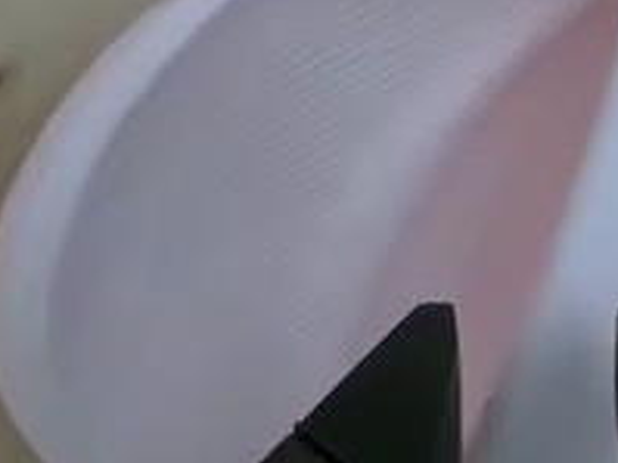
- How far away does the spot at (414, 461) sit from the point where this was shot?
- 2.8in
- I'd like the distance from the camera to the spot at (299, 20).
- 5.1in
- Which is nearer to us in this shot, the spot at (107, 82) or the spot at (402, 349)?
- The spot at (402, 349)
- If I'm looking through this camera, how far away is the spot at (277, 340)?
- 5.2in
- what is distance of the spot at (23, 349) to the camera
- 4.8in
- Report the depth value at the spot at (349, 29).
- 5.2in
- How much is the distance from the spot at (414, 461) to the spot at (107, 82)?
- 2.8in
